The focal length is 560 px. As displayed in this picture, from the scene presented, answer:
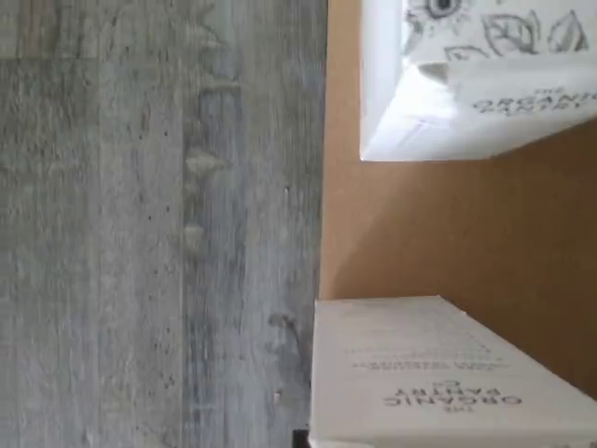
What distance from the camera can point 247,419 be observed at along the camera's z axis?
1.225 feet

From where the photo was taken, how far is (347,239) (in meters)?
0.298

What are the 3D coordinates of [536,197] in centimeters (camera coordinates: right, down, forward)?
(11.8, -1.9, 29.0)

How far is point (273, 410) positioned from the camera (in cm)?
37.3

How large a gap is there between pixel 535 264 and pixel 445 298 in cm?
4.9

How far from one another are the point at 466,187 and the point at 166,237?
0.636 feet

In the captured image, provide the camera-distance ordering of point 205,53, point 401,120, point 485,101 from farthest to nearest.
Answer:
1. point 205,53
2. point 401,120
3. point 485,101

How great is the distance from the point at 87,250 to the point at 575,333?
0.296 m

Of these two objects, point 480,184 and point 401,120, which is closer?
point 401,120

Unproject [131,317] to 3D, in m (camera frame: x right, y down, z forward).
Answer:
(-0.116, 0.055, 0.373)

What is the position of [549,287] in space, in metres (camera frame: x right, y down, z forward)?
(0.125, 0.028, 0.292)

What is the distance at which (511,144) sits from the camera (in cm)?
22.6

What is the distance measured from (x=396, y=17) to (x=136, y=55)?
0.283 m

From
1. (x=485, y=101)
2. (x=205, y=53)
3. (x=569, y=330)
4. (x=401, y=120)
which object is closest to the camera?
(x=485, y=101)

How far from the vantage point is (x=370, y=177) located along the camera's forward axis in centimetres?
29.6

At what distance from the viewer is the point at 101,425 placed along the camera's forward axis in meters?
0.376

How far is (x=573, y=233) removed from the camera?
0.290 metres

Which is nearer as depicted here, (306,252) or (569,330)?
(569,330)

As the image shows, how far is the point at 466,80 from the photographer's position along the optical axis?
0.379ft

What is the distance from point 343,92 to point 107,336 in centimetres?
22.1

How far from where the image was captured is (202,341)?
1.222ft

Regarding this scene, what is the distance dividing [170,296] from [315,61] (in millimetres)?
181

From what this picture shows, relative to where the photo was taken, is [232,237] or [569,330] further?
[232,237]
